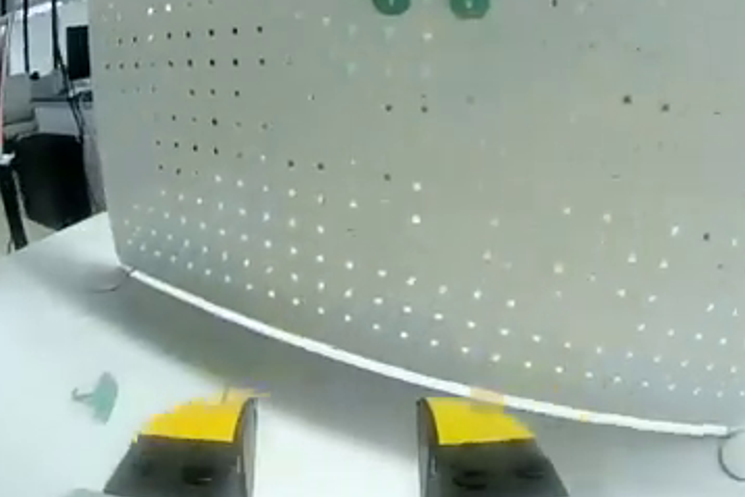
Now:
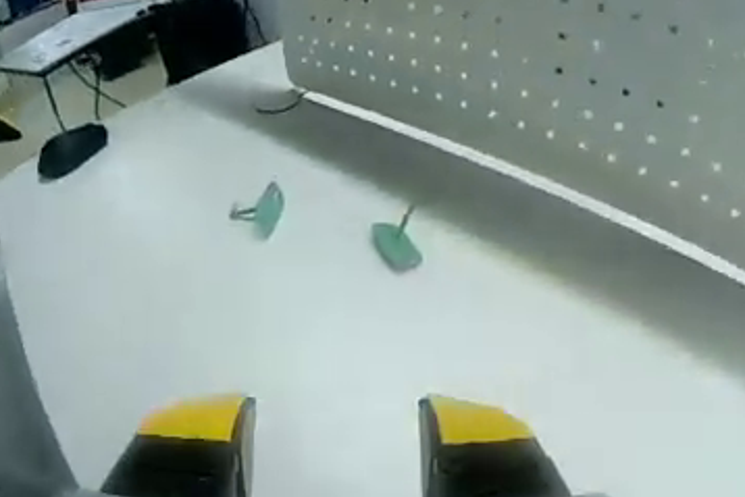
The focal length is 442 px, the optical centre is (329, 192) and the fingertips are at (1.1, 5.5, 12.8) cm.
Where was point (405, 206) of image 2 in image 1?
[221, 387]
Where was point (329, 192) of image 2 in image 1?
[156, 375]
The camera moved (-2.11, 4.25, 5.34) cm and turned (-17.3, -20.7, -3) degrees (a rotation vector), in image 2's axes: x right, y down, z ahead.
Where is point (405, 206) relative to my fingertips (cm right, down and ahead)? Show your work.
Match in image 1: (221, 387)
Lens distortion: too large to triangulate
Depth ≈ 33.1 cm
Right of the camera = (x − centre x) × depth / focal length = (405 − 329) × 33.1 / 442 = 5.7 cm
Down from the camera = (y − centre y) × depth / focal length = (206 − 192) × 33.1 / 442 = 1.0 cm
From the fingertips = (right, down, depth) − fingertips = (5.7, 1.0, 33.1) − (1.1, 5.5, 12.8) = (4.6, -4.5, 20.3) cm
Between the fingers? no
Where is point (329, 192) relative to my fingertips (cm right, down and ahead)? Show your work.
Match in image 1: (156, 375)
Lens distortion: too large to triangulate
Depth ≈ 35.8 cm
Right of the camera = (x − centre x) × depth / focal length = (329 − 329) × 35.8 / 442 = 0.0 cm
Down from the camera = (y − centre y) × depth / focal length = (192 − 192) × 35.8 / 442 = 0.0 cm
From the fingertips = (right, down, depth) − fingertips = (0.0, 0.0, 35.8) − (1.1, 5.5, 12.8) = (-1.1, -5.5, 23.0) cm
Between the fingers? no
